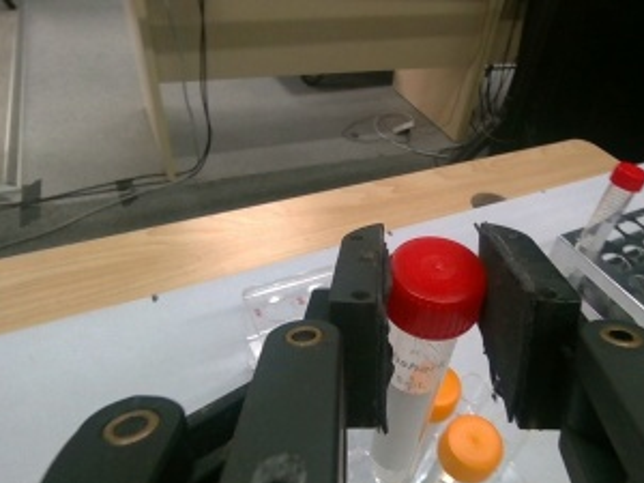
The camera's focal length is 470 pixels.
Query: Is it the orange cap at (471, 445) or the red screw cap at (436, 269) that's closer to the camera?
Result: the red screw cap
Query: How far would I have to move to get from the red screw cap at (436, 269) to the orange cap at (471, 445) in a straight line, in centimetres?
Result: 9 centimetres
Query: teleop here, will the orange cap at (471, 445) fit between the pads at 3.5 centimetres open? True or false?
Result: true
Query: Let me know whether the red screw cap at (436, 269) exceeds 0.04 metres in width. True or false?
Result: false
